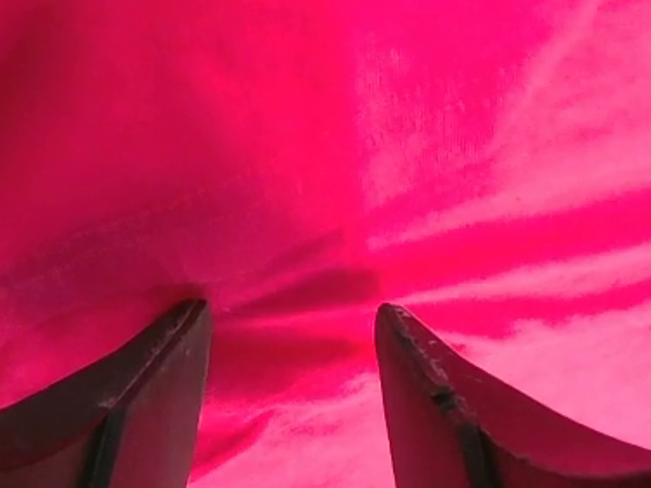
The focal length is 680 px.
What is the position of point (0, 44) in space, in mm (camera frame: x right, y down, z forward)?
(-55, -34, 111)

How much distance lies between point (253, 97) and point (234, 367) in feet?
0.213

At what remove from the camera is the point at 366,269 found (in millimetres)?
154

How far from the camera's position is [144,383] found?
97mm

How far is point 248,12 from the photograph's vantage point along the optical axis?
0.391ft

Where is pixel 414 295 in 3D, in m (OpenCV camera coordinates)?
(0.021, 0.012, 0.163)

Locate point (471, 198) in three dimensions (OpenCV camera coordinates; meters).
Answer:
(0.032, -0.010, 0.151)

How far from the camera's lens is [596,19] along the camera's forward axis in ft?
0.468

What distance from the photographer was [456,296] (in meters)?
0.167

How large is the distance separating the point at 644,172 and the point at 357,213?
76 mm

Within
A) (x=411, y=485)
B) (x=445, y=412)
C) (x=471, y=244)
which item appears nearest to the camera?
(x=445, y=412)

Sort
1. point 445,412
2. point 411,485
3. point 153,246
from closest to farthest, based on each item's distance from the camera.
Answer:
point 445,412 → point 411,485 → point 153,246

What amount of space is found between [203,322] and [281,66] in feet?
0.181

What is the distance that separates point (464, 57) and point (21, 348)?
11.0 cm

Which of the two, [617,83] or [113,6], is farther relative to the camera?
[617,83]

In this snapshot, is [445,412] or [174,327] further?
[174,327]

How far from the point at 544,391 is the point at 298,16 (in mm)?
132

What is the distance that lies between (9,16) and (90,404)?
0.067 meters

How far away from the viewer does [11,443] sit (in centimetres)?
7.2

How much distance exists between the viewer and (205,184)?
5.14 inches

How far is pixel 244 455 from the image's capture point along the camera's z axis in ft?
0.566

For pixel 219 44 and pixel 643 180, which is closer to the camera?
pixel 219 44

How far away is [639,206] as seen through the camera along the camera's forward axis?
17.2cm
